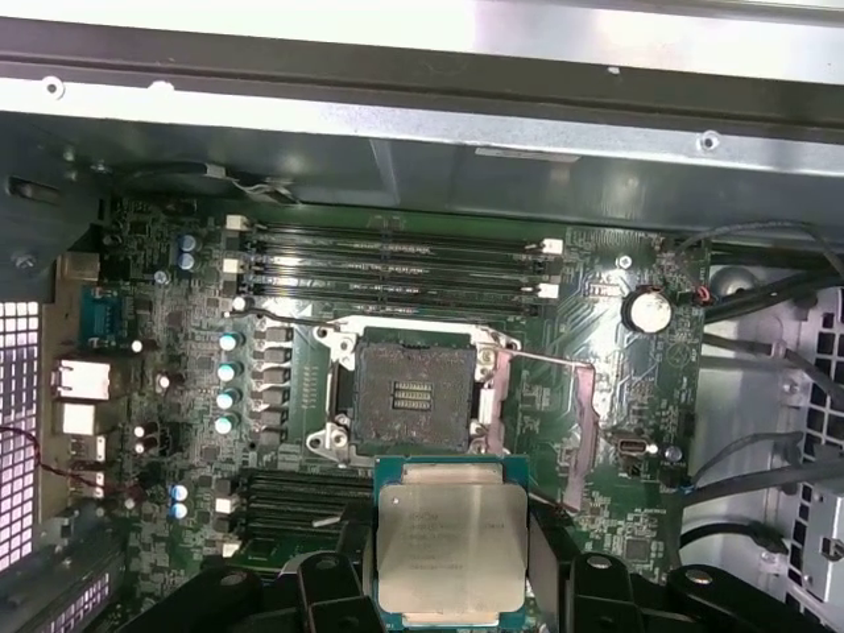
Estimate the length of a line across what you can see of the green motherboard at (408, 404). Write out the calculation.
Real size ≈ 28.9 cm
Edge pixels: (129, 404), (694, 404)
Apparent size = 694 - 129 = 565 px
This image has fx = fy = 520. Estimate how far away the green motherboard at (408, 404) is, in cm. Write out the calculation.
Distance = focal length * real size / apparent size = 520 * 28.9 / 565 = 26.6 cm
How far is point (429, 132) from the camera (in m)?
0.110
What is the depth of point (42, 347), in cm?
22.8
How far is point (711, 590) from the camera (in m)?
0.098
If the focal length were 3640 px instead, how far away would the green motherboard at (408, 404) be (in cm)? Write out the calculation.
Distance = focal length * real size / apparent size = 3640 * 28.9 / 565 = 186.2 cm
